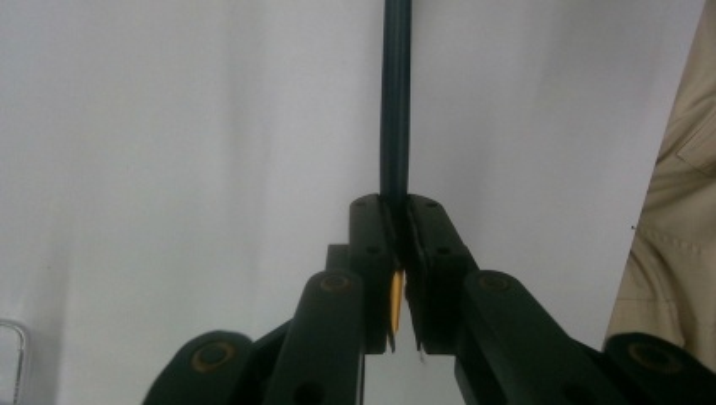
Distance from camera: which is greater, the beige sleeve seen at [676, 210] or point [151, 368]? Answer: It's the beige sleeve seen at [676, 210].
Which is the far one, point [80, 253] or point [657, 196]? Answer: Point [657, 196] is further.
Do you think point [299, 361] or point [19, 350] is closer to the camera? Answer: Looks like point [299, 361].
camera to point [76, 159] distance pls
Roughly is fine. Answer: Somewhere near 173mm.
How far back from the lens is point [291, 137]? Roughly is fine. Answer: It's roughly 183mm from the lens.
